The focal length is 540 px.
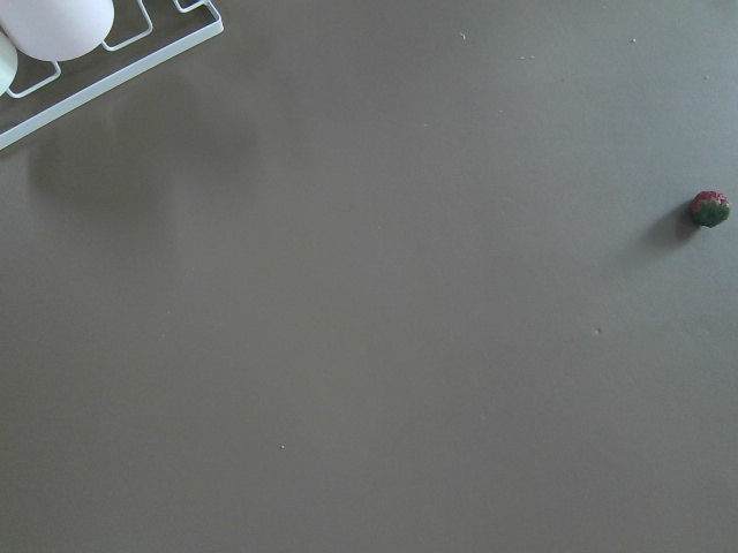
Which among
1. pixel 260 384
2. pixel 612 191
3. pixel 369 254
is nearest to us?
pixel 260 384

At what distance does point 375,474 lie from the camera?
0.416 metres

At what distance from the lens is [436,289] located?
456mm

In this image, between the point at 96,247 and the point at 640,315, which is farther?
the point at 640,315

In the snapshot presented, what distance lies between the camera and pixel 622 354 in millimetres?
459

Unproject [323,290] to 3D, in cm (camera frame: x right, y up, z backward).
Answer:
(-3.8, -0.9, -44.6)

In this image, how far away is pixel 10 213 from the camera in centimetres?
43.4

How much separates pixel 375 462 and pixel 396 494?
0.094 ft

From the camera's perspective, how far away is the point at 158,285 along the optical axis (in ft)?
1.420

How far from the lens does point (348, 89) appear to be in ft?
1.619

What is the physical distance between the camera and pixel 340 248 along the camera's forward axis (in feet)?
1.496

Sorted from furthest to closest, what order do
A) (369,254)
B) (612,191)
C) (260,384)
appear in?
(612,191)
(369,254)
(260,384)

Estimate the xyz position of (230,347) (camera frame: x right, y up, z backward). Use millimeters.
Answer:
(-111, -54, -427)

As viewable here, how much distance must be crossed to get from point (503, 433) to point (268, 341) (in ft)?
0.668

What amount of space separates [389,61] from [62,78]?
0.944 feet

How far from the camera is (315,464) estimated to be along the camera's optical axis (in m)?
0.413

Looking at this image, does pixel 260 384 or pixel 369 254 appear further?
pixel 369 254

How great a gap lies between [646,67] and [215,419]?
1.712 ft

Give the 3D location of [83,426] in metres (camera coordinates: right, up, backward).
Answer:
(-0.215, -0.111, -0.402)

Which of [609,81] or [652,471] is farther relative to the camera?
[609,81]

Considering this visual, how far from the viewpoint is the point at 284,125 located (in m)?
0.478

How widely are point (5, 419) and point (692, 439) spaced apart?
0.545 metres

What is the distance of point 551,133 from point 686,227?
0.151 meters
